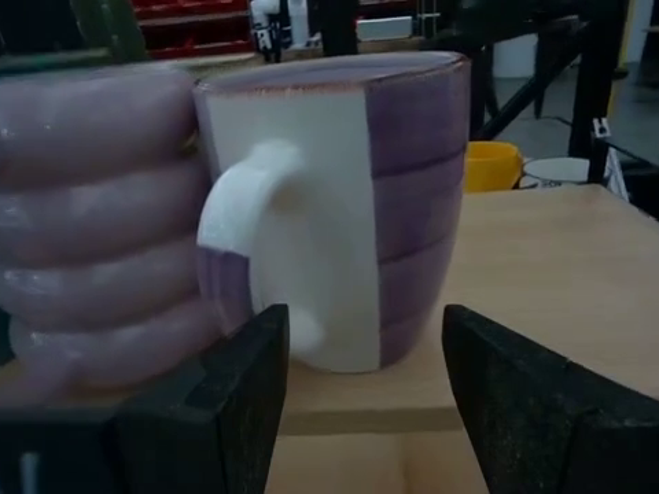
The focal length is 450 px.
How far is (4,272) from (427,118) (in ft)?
0.455

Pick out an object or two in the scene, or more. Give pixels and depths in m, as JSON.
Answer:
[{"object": "ribbed lilac mug", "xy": [58, 233], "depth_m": 0.133}, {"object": "orange mug", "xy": [492, 165], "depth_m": 0.570}, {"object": "wooden board", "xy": [551, 294], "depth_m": 0.198}, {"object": "white mug", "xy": [558, 170], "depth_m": 0.451}, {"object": "purple-and-white striped mug", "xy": [352, 206], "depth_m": 0.119}]

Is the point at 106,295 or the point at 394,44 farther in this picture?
the point at 394,44

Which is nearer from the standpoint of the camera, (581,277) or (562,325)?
(562,325)

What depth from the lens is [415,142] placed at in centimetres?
11.7

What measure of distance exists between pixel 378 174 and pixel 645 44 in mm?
5519

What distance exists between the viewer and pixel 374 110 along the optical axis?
108 millimetres

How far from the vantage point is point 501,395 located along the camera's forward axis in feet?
0.254

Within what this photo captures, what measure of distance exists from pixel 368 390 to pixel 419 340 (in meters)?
0.033

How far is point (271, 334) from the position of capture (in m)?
0.086

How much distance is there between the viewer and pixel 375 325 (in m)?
0.144

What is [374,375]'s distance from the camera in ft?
0.532

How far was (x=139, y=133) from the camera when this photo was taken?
0.132 metres

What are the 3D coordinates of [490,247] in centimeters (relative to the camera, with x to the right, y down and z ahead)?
(8.9, 0.0, 24.4)

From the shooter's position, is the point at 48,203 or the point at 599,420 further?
the point at 48,203

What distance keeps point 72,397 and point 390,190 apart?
0.129 meters

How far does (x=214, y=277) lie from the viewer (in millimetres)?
100

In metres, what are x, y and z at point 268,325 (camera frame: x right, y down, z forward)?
(-0.013, 0.016, 0.092)
